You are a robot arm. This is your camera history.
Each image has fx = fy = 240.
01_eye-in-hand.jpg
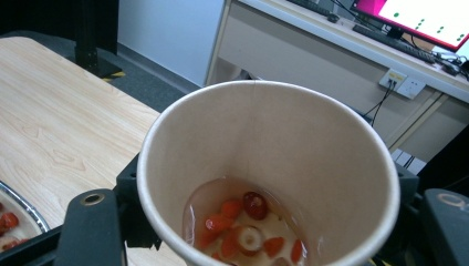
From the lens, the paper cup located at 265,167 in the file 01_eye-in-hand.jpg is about 0.13 m away.
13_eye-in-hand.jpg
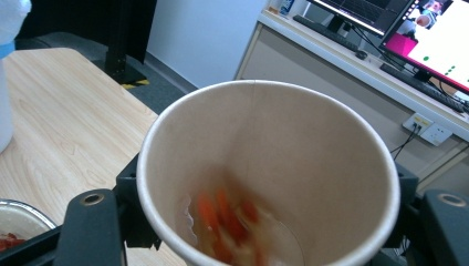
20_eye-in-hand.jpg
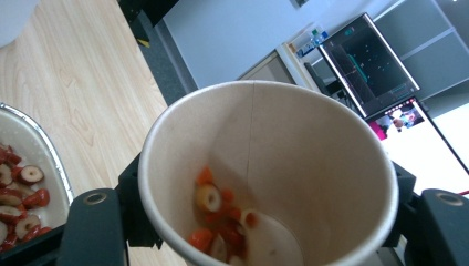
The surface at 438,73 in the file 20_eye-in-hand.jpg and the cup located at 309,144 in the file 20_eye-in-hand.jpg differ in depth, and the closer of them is the cup located at 309,144 in the file 20_eye-in-hand.jpg.
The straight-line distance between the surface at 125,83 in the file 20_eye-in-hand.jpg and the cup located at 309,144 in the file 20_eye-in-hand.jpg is 0.43 m.
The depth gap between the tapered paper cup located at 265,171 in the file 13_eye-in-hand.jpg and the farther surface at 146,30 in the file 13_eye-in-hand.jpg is 1.30 m.
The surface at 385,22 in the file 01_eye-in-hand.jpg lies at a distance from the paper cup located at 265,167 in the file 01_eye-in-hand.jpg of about 1.63 m.
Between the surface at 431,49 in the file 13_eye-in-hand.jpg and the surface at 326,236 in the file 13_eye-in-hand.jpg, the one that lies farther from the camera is the surface at 431,49 in the file 13_eye-in-hand.jpg.
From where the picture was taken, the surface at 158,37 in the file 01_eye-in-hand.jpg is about 1.63 m away.
